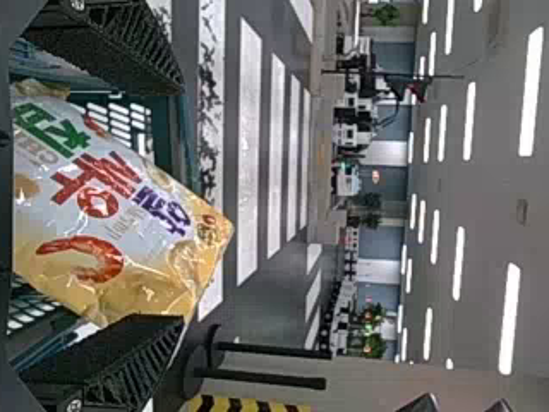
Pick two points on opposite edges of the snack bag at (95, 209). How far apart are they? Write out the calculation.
Physical size ≈ 13.5 cm
Opposite edges: (37, 287), (136, 155)
Size in pixels = √((136 − 37)² + (287 − 155)²) = 165 px
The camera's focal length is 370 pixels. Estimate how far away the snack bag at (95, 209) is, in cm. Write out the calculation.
Depth = focal length × physical size / size in pixels = 370 × 13.5 / 165 = 30.3 cm
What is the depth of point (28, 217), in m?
0.244
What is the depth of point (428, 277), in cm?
916.7
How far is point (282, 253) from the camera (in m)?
4.838
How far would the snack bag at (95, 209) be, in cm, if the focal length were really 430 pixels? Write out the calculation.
Depth = focal length × physical size / size in pixels = 430 × 13.5 / 165 = 35.2 cm
